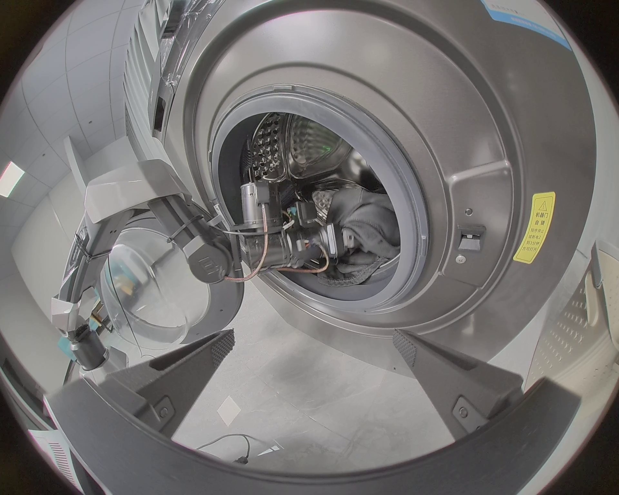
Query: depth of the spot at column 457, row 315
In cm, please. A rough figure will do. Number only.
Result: 14
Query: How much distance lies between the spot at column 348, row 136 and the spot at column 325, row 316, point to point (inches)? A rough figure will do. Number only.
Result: 13
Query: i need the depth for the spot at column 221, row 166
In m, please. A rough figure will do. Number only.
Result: 0.22
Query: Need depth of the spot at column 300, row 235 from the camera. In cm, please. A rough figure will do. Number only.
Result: 24
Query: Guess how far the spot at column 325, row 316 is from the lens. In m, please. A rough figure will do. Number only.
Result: 0.34
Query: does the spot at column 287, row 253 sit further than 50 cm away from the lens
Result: nope
